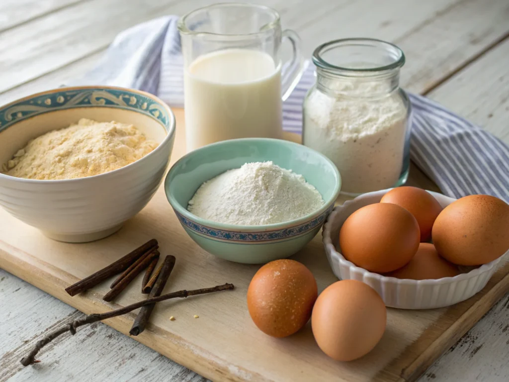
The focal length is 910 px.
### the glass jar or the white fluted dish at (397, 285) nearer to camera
white fluted dish

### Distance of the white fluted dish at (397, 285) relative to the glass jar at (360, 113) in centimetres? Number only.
17.7

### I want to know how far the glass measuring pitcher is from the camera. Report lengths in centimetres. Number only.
75.7

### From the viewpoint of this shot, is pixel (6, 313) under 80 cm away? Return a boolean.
true

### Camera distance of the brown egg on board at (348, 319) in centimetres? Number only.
54.6

